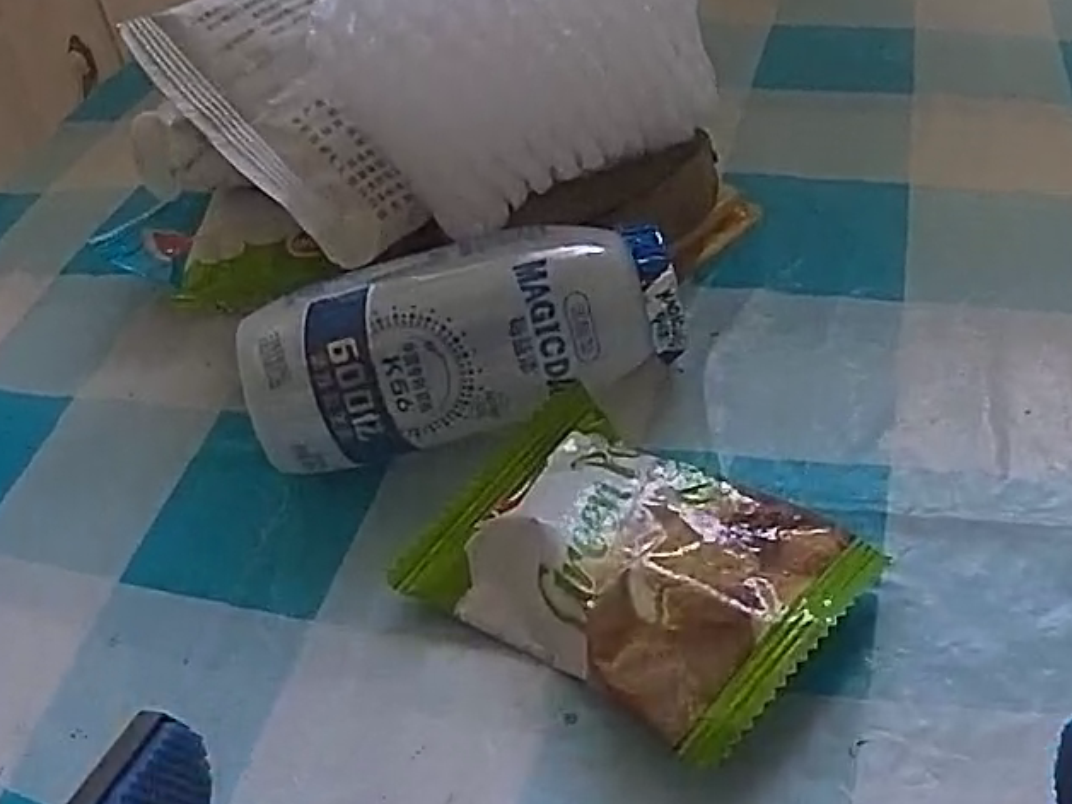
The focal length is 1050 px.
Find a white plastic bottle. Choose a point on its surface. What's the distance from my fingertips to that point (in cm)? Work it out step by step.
Where the fingertips would meet: at (649, 716), depth: about 12.9 cm
White plastic bottle: at (449, 352), depth: about 21.2 cm
Ahead = object depth - fingertip depth = 21.2 - 12.9 = 8.3 cm
Right of the fingertips: about -4.0 cm
Down from the fingertips: about -5.2 cm
Total distance = sqrt(ahead^2 + right^2 + down^2) = sqrt(8.3^2 + (-4.0)^2 + (-5.2)^2) = 10.6 cm
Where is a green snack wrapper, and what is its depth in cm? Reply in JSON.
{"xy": [644, 581], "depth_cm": 18.0}
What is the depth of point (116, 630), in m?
0.211
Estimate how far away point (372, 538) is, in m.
0.222
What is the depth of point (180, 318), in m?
0.292
